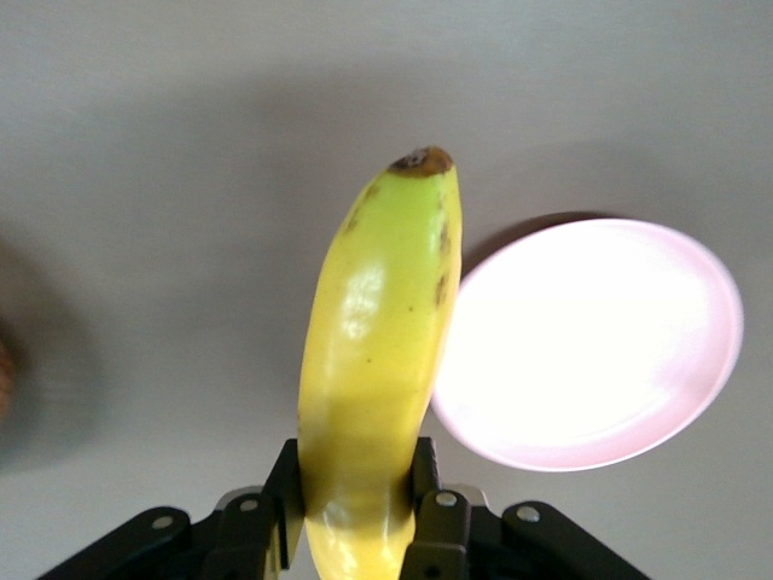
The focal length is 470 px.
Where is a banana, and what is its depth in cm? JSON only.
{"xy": [388, 284], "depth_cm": 10.8}
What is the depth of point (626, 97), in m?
0.255
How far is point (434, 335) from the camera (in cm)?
11.5
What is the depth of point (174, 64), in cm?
25.2
